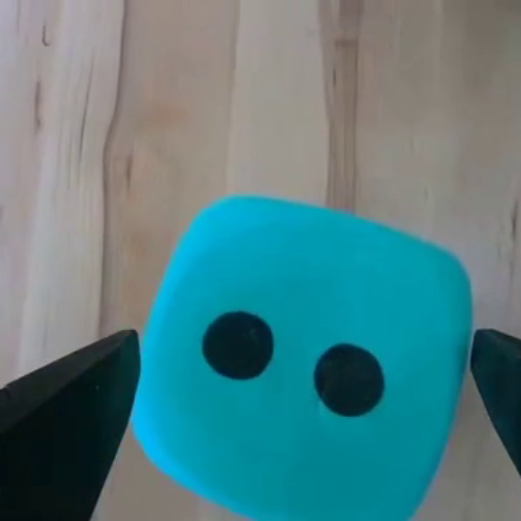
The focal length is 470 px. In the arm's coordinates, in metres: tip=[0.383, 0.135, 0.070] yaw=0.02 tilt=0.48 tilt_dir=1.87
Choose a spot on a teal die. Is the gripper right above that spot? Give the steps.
Teal die: at (308, 333)
Going straight down, the gripper lands at: (310, 345)
Gap right in the image ≈ 0.000 m
Gap up in the image ≈ 0.003 m
Image right, in the arm's axes = (cos(yaw), sin(yaw)) = (cos(0.02), sin(0.02)) = (1.000, 0.020)
Image up, in the arm's axes = (-sin(yaw), cos(yaw)) = (-0.020, 1.000)
Move = gap right * image right + gap up * image up = 0.000 * (1.000, 0.020) + 0.003 * (-0.020, 1.000) = (0.000, 0.003) m
New position = tip + move = (0.383, 0.135) + (0.000, 0.003) = (0.383, 0.138) m
Length of the move = sqrt(0.000^2 + 0.003^2) = 0.003 m
Lined up (within 0.02 m)? 0.003 < 0.02, so yes
